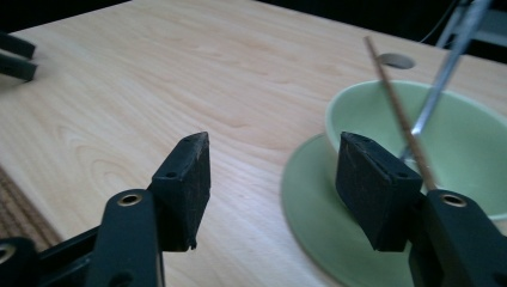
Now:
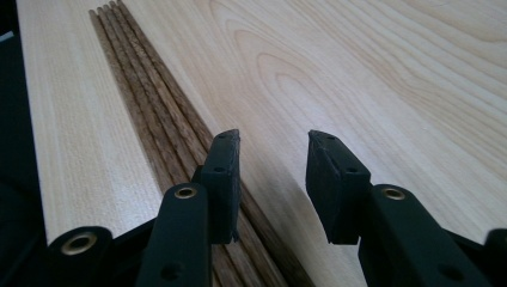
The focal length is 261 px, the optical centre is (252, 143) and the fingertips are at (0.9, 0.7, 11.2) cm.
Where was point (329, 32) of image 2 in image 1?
[144, 137]
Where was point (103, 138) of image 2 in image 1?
out of view
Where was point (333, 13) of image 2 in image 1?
[148, 123]
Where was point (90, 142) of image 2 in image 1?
out of view
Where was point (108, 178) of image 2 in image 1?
out of view
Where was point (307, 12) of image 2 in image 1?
[131, 125]
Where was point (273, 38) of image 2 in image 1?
[105, 148]
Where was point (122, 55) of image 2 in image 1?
out of view
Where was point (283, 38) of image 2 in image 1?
[112, 147]
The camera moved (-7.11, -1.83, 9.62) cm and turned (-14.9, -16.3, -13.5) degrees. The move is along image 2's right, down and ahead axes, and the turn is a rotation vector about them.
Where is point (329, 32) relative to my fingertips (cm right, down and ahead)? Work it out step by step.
In image 1: (144, 137)
Lens distortion: small
With the camera's turn undone = (144, 137) rotated by (14.9, 16.3, 13.5) degrees = (232, 54)
Disparity in x = 232 - 329 = -97 px
Pixels from centre = 232 - 252 = -20 px
Depth = (focal length × move right - pixels from centre × move ahead) / disparity = (261 × (-7.11) - (-20) × 9.62) / (-97) = (-1855.71 - (-192.4)) / (-97) = -1663.31 / (-97) = 17.1 cm
Right of the camera = (x - centre x) × depth / focal length = (329 - 252) × 17.1 / 261 = 5.0 cm
Down from the camera = (y - centre y) × depth / focal length = (32 - 143) × 17.1 / 261 = -7.3 cm
From the fingertips = (right, down, depth) - fingertips = (5.0, -7.3, 17.1) - (0.9, 0.7, 11.2) = (4.1, -8.0, 5.9) cm
Is that point where the fingertips would close? no
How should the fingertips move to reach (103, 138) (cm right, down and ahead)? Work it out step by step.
In image 1: out of view, so can't triangulate
Depth by eye ≈ 14.0 cm
Right of the camera = (x - centre x) × depth / focal length = (103 - 252) × 14.0 / 261 = -8.0 cm
Down from the camera = (y - centre y) × depth / focal length = (138 - 143) × 14.0 / 261 = -0.3 cm
From the fingertips = (right, down, depth) - fingertips = (-8.0, -0.3, 14.0) - (0.9, 0.7, 11.2) = (-8.9, -1.0, 2.8) cm
Is that point where the fingertips would close? no
